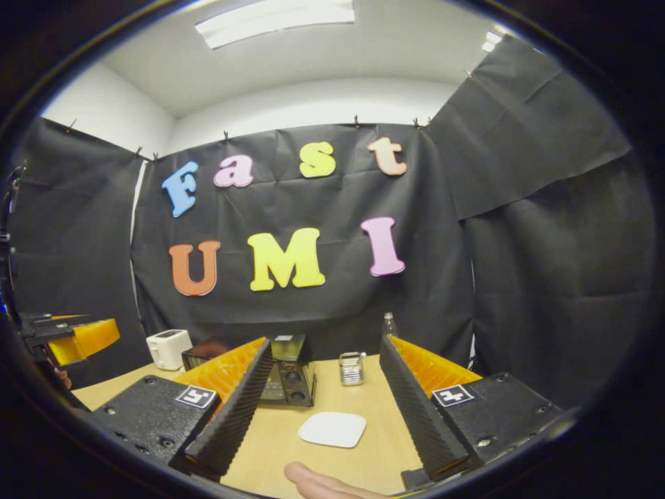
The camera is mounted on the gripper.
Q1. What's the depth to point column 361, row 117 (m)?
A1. 1.33 m

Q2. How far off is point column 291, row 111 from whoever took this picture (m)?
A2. 1.40 m

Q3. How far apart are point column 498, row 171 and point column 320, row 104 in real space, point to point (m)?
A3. 1.40 m

